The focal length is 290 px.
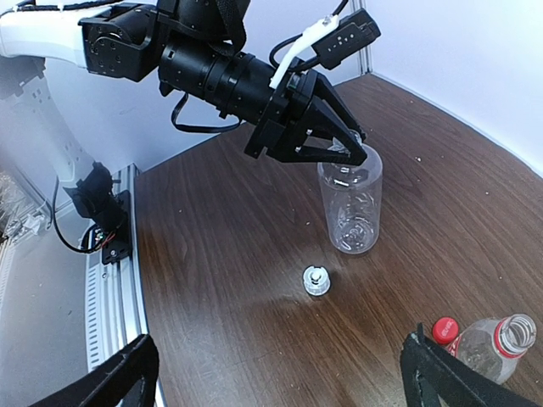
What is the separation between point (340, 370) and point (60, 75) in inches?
29.47

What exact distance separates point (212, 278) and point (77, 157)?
0.304 meters

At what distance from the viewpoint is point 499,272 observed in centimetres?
29.7

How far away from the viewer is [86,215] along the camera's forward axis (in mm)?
457

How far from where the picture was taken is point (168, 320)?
371 mm

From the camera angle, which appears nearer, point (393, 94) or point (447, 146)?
point (447, 146)

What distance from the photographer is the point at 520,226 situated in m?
0.326

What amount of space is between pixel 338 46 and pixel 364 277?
27.7 centimetres

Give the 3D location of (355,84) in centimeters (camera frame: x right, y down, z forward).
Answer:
(21.2, -31.5, 71.0)

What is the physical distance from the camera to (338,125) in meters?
0.232

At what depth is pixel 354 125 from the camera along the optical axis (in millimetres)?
265

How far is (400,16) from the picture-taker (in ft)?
1.805

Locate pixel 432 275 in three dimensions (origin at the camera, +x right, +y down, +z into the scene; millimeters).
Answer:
(202, 96, 327)

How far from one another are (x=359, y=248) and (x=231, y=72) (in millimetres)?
267

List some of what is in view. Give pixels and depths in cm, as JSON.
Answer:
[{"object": "plain bottle", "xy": [349, 208], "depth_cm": 30.9}]

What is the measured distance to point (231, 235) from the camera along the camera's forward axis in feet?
1.490

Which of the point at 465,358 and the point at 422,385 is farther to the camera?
the point at 465,358

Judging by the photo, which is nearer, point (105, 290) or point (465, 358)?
point (465, 358)
